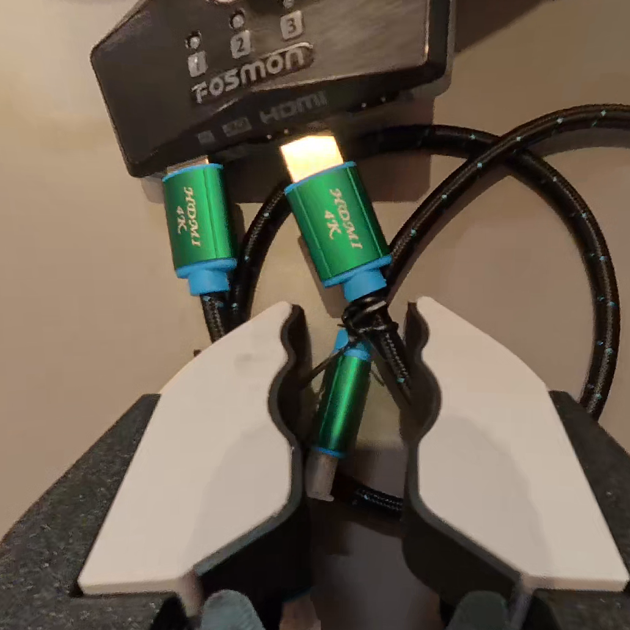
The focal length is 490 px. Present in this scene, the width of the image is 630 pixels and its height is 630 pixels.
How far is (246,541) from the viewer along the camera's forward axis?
0.066 metres

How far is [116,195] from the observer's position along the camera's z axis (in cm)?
15.7

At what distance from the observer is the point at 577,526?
64 mm

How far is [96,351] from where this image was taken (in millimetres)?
152

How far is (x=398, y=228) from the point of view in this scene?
6.02 inches

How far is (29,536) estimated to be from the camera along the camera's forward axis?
0.230 ft

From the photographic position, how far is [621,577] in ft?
0.187
